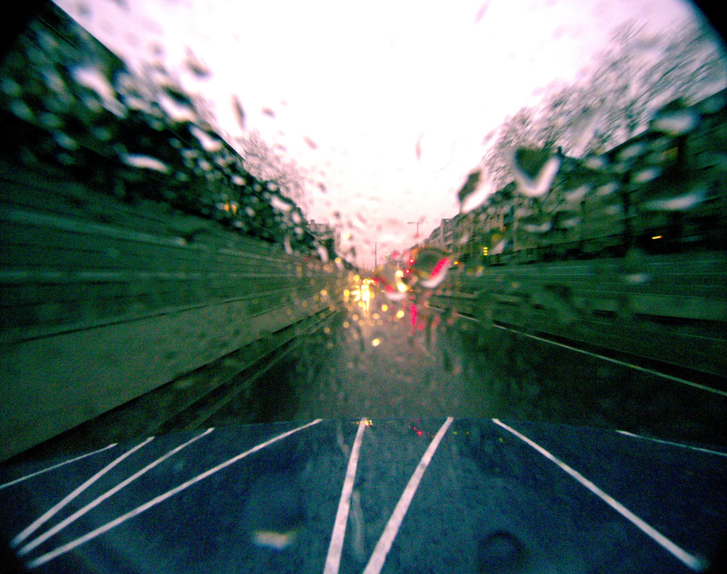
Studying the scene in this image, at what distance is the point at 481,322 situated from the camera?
10.4m

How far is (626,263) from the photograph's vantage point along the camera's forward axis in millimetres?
13791

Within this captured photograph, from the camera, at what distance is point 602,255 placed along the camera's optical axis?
49.3 feet

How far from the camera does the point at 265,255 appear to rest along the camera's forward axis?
7.33m

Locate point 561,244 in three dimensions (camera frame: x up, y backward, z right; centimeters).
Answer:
(753, -4211, 3249)

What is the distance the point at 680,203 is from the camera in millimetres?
22883

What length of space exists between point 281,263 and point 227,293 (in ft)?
11.4

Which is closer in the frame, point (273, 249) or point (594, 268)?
point (273, 249)

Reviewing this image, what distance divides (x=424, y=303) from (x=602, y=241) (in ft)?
85.0

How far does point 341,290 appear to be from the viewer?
26913mm

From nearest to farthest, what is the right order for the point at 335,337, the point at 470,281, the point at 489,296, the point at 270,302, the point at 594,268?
the point at 270,302
the point at 335,337
the point at 594,268
the point at 489,296
the point at 470,281

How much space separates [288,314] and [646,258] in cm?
1740

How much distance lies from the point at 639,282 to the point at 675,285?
1.54 metres

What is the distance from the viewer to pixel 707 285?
10496mm

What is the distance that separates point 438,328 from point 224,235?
7503 mm

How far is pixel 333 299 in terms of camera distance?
20.8 metres

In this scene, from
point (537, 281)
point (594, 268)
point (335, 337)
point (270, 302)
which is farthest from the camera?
point (537, 281)

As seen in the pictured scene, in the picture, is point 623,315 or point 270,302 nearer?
point 270,302

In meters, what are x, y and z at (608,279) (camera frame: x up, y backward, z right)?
(0.62, -14.81, 14.14)

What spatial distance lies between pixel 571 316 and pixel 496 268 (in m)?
11.0

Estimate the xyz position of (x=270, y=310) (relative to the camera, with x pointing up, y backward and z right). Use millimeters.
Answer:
(-606, -7666, -2830)

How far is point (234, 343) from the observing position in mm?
5495

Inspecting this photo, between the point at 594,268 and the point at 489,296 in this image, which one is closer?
the point at 594,268
